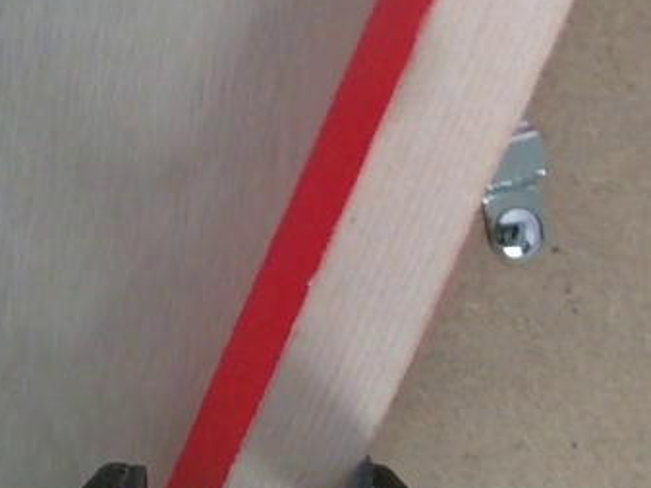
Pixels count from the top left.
Length of the straight line joining the point at (574, 203) and the point at (565, 135) in m?
about 0.010 m

Give me the range from the camera to the point at (574, 203). In m, please.
about 0.112 m

Please report the distance between the lens and the point at (576, 10). In m, please.
about 0.108 m

So how far is the point at (91, 413) from the point at (128, 124) in m?
about 0.039 m

